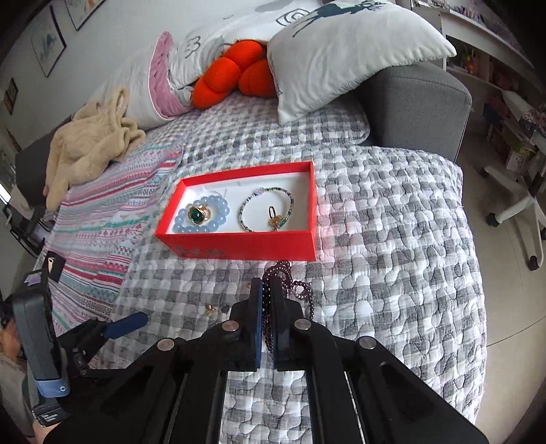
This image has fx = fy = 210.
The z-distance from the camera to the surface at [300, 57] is 295 mm.
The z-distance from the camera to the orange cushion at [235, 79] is 562 mm.
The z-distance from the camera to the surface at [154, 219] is 341 mm.
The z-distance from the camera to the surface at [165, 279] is 254 mm.
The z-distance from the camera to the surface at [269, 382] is 156 mm.
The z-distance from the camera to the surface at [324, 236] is 230 mm.
